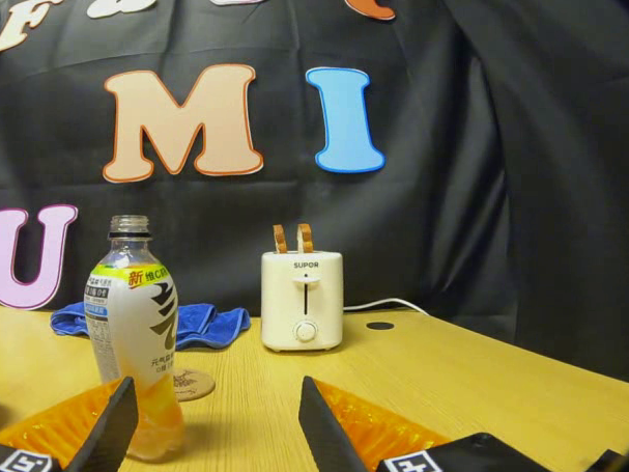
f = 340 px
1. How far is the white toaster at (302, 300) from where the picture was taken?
It's 438 mm away.
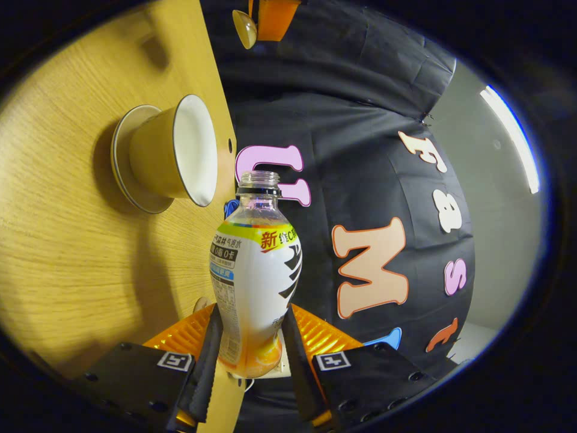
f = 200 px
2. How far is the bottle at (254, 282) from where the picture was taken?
It's 86 mm away.
